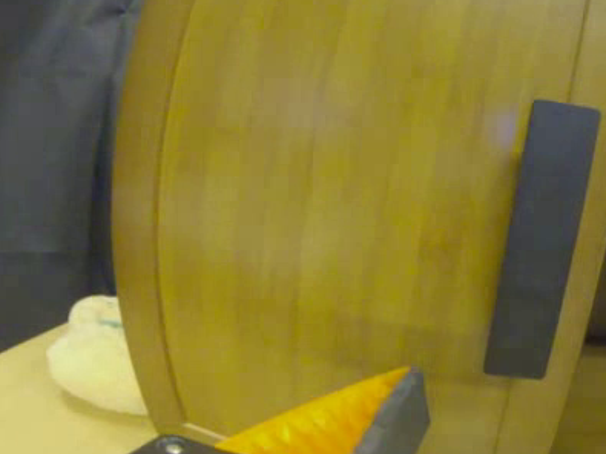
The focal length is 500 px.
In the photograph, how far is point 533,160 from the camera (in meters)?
0.137

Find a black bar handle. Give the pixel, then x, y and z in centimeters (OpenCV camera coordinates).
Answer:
(543, 238), at (7.5, 0.6, 14.2)

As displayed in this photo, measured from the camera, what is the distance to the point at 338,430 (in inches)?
4.78

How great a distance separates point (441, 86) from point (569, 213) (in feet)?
0.208

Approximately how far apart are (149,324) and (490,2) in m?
0.207

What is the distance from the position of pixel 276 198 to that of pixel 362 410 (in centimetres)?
8.6

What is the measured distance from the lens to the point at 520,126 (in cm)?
14.2

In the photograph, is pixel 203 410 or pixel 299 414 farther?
pixel 203 410

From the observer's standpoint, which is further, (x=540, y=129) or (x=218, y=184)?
(x=218, y=184)

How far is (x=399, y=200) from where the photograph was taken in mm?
163

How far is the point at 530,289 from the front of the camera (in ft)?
0.486

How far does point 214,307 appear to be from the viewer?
0.203 meters

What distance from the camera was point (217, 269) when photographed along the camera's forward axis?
19.6 centimetres

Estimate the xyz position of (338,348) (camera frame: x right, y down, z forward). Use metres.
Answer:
(0.010, 0.053, 0.188)

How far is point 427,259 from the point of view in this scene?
6.52 inches

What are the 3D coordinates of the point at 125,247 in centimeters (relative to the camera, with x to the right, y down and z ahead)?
(-8.2, 1.4, 21.2)

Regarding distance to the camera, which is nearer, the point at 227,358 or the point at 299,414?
the point at 299,414

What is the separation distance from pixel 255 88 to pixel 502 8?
92 millimetres
